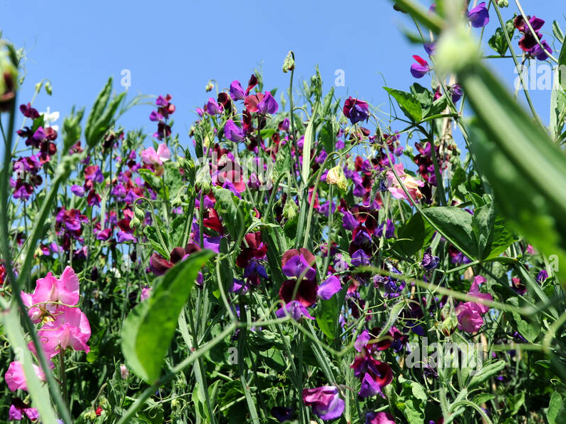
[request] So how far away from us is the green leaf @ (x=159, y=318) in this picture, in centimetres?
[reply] 27.3cm
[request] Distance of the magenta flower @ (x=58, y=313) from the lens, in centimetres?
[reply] 46.0cm
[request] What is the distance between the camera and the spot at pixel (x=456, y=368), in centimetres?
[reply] 54.3cm
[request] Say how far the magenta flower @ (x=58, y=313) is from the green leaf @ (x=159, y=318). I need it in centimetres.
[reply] 21.0cm
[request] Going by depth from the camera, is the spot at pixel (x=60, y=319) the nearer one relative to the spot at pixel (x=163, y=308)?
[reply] No
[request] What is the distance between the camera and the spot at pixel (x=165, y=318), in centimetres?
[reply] 27.4cm
